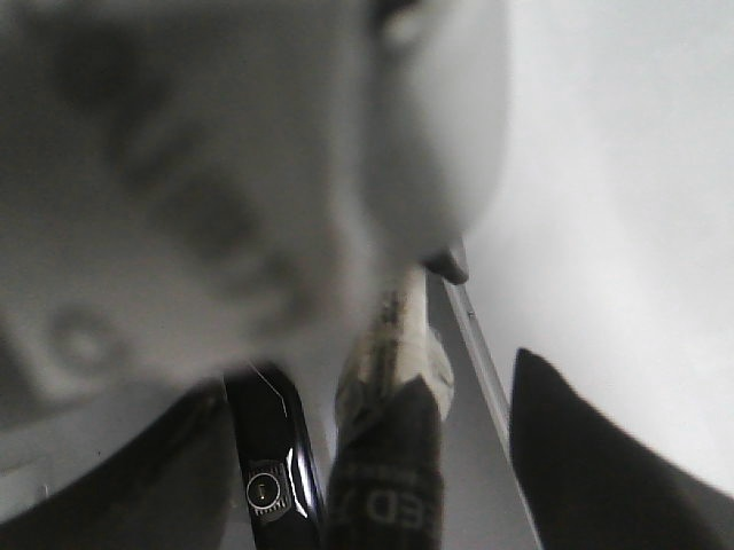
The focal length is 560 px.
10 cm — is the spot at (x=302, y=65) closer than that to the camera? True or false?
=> False.
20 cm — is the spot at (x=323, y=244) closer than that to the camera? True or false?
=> False.
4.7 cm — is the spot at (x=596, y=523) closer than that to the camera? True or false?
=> False.
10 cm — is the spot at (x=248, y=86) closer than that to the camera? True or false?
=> False.
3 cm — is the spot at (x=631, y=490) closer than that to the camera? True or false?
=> False.
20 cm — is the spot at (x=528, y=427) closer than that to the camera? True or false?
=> True.
